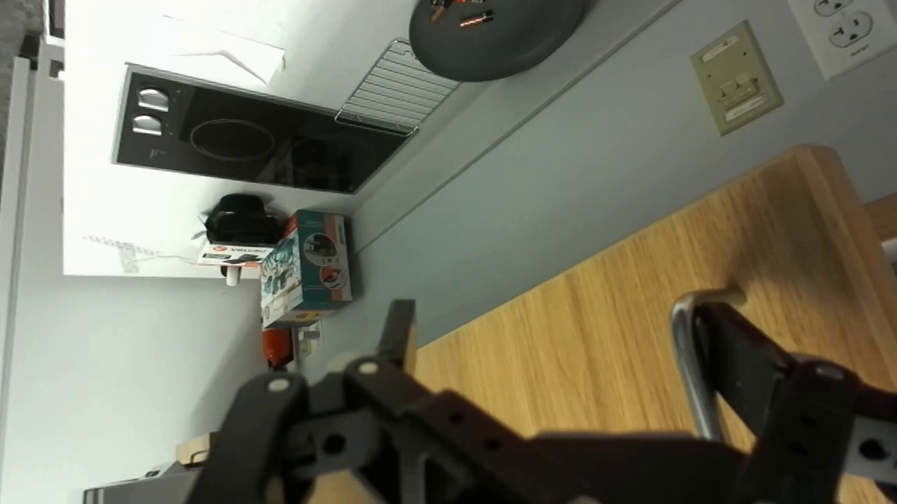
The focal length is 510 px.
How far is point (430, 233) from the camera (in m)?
1.087
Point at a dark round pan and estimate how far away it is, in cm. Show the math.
Location: (487, 51)
Endpoints: (410, 40), (565, 40)
Size in pixels = 565 - 410 = 155 px
Actual size ≈ 23.9 cm
Distance from the camera = focal length · actual size / size in pixels = 510 · 23.9 / 155 = 78.6 cm
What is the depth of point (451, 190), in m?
1.034
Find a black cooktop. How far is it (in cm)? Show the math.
Location: (210, 130)
Endpoints: (122, 113), (379, 167)
Size in pixels = √((379 - 122)² + (167 - 113)²) = 263 px
Actual size ≈ 49.3 cm
Distance from the camera = focal length · actual size / size in pixels = 510 · 49.3 / 263 = 95.6 cm
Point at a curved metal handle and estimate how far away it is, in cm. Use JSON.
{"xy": [692, 369], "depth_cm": 15.4}
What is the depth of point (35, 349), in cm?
143.1
